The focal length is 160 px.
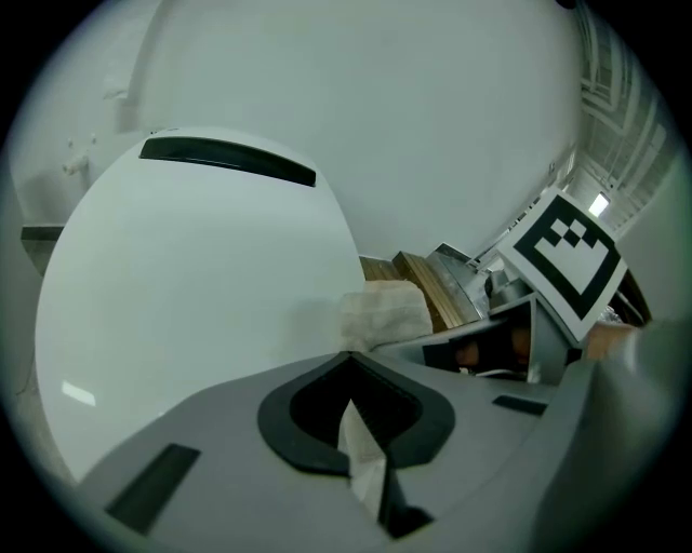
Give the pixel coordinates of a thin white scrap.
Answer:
(362,459)

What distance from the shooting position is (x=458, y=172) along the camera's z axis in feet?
2.138

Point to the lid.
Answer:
(196, 282)

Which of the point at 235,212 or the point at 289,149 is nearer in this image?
the point at 235,212

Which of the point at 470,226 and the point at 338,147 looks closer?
the point at 338,147

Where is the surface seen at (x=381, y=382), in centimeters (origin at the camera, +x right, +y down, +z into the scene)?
(1.7, 5.3, 7.1)

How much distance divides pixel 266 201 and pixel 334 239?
0.112m

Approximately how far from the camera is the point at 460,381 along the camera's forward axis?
57 mm

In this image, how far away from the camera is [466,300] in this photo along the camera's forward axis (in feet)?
3.319

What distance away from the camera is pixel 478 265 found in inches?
68.38

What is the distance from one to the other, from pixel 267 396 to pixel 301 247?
174 millimetres

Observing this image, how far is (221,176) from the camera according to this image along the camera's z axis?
16.9 centimetres

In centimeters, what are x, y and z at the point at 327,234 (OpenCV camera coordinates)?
(-2.9, -6.1, 23.7)

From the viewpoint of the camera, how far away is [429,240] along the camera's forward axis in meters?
1.064

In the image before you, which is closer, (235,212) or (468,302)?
(235,212)

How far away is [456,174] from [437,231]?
41.2 cm

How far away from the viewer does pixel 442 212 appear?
86.8 cm

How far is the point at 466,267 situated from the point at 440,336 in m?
1.918

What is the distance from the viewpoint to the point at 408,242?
1.009m
